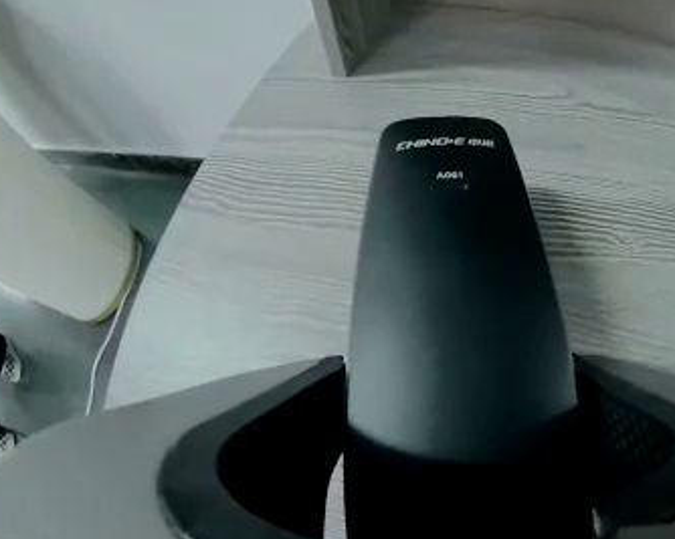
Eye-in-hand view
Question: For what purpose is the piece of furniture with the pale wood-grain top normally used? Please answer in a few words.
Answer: Supporting objects or working at

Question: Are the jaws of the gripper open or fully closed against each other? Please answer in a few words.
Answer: Open, with the jaws apart

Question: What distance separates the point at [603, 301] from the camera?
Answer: Close to 99 millimeters.

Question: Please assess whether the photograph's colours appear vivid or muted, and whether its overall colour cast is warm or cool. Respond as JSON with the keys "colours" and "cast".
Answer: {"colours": "muted", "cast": "cool"}

